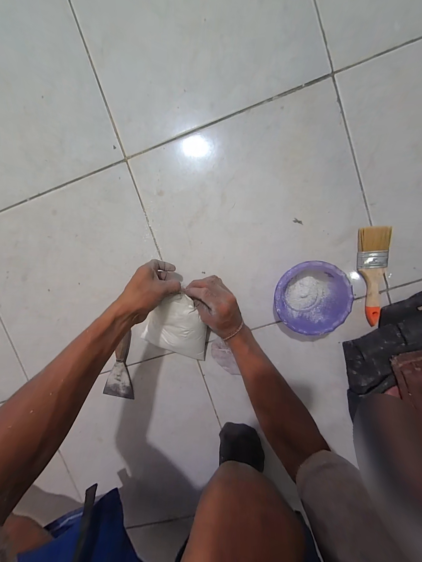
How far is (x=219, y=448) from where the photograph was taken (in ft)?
1.492

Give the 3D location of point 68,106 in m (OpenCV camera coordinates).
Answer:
(-0.279, -0.342, 0.405)

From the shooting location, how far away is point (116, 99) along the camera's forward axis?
0.392 m

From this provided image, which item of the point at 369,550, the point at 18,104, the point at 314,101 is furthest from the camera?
the point at 18,104

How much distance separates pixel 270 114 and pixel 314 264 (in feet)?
0.932

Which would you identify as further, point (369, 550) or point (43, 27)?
point (43, 27)

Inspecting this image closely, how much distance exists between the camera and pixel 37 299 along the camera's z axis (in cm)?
46.2

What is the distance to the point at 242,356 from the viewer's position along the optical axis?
35.3 centimetres

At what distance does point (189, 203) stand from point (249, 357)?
0.307 metres

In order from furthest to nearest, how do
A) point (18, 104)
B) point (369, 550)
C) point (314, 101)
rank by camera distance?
1. point (18, 104)
2. point (314, 101)
3. point (369, 550)

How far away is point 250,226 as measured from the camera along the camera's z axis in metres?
0.405

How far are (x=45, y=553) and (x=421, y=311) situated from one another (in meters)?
0.752

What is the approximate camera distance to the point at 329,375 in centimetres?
43.3

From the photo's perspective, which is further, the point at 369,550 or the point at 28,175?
the point at 28,175

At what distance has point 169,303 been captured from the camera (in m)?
0.356

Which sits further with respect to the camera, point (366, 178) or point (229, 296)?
point (366, 178)

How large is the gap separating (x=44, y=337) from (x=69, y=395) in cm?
31.4

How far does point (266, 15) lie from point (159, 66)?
202mm

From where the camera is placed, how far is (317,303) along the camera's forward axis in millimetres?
413

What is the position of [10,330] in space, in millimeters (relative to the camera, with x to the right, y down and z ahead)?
(-463, 113, 479)

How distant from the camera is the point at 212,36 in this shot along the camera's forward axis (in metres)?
0.366

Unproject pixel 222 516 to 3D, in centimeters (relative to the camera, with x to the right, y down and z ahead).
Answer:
(1.0, 19.8, 17.4)

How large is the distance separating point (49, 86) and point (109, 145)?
158mm
